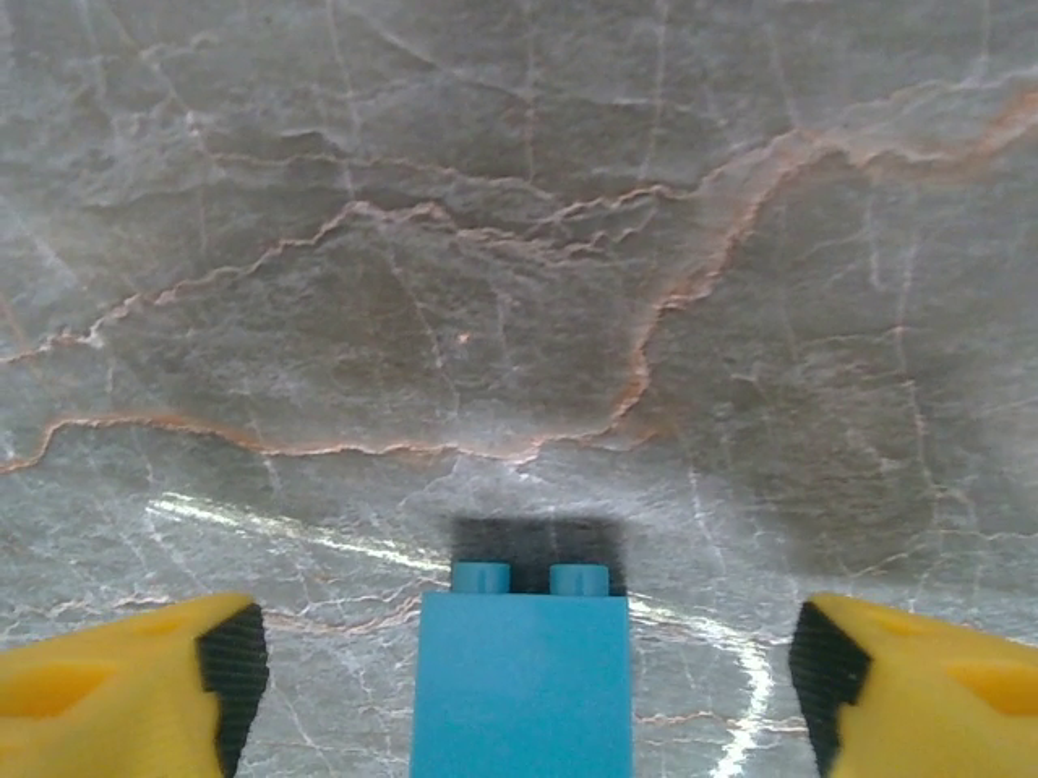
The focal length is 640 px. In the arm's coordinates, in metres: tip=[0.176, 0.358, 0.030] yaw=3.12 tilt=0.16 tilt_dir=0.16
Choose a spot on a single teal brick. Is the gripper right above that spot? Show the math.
Single teal brick: pixel (519, 689)
Spot straight below the gripper: (528, 622)
Offset right in the picture ≈ -0.001 m
Offset up in the picture ≈ -0.007 m
Picture right, in the arm's axes = (cos(yaw), sin(yaw)) = (cos(3.12), sin(3.12)) = (-1.000, 0.022)
Picture up, in the arm's axes = (-sin(yaw), cos(yaw)) = (-0.022, -1.000)
Move = offset right × picture right + offset up × picture up = -0.001 × (-1.000, 0.022) + (-0.007) × (-0.022, -1.000) = (0.001, 0.007) m
Target = tip + move = (0.176, 0.358) + (0.001, 0.007) = (0.177, 0.365) m
Distance to move = √(0.001² + 0.007²) = 0.007 m
Lined up (within 0.02 m)? 0.007 < 0.02, so yes
